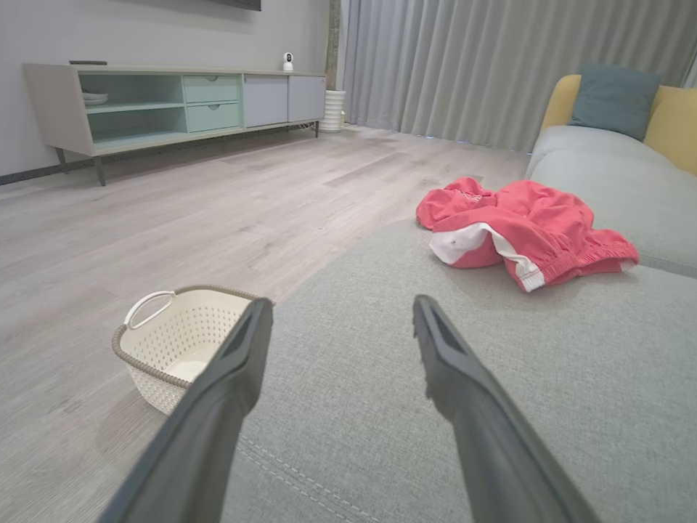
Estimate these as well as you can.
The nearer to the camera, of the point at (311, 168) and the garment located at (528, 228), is the garment located at (528, 228).
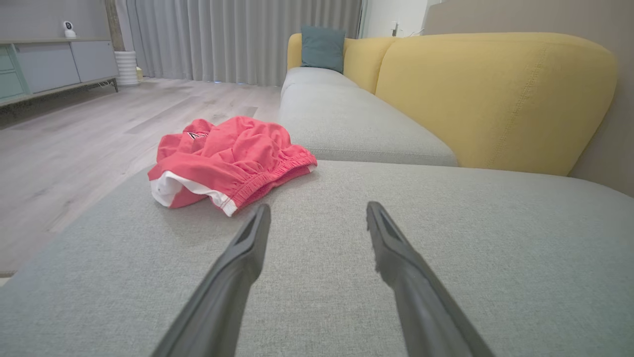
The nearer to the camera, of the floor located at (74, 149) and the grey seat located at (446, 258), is the grey seat.
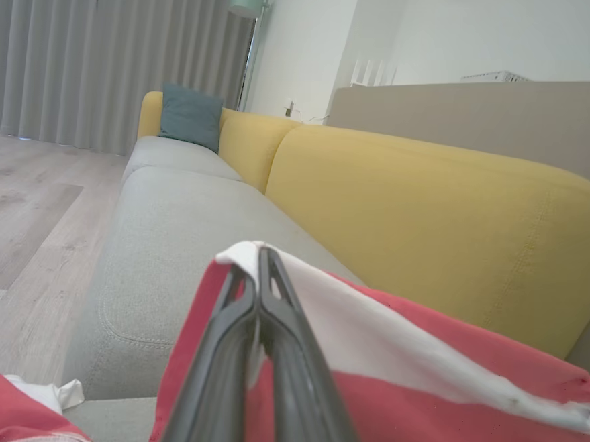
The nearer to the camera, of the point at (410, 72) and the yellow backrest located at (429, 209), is the yellow backrest located at (429, 209).
